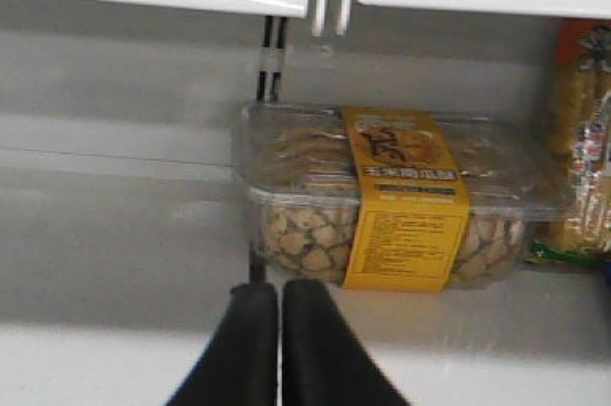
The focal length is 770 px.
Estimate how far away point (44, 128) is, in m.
0.675
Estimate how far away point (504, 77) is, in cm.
65.9
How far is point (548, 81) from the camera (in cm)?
65.9
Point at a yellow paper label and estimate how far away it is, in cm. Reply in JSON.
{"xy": [392, 195], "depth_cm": 52.6}
